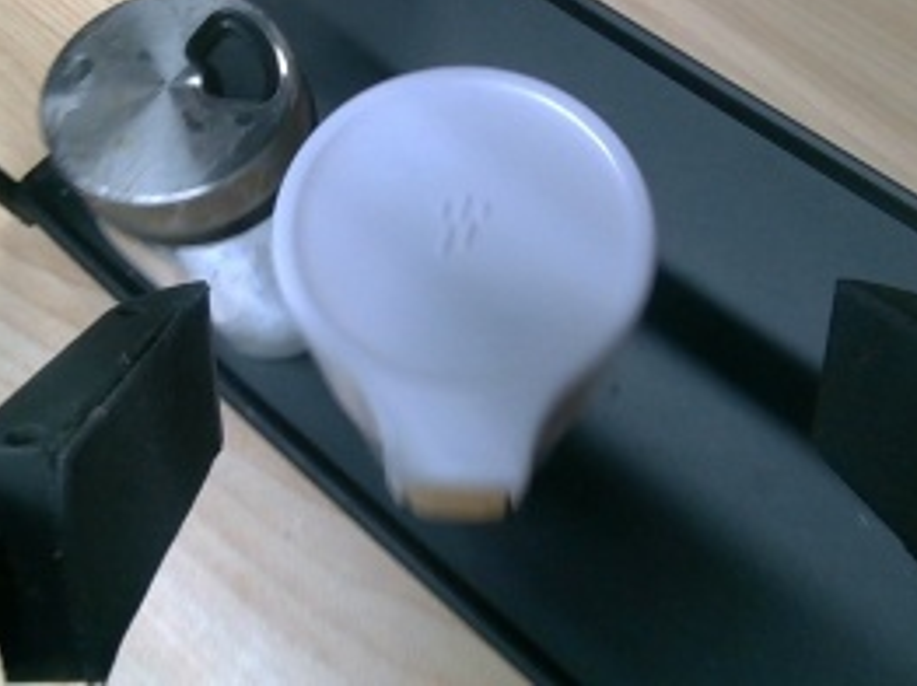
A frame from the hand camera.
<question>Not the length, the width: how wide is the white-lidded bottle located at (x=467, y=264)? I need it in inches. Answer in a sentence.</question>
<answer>The white-lidded bottle located at (x=467, y=264) has a width of 2.2 in.</answer>
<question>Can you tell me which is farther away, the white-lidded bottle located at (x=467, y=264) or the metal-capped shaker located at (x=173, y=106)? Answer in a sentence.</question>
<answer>When the white-lidded bottle located at (x=467, y=264) and the metal-capped shaker located at (x=173, y=106) are compared by camera distance, the farther is the metal-capped shaker.</answer>
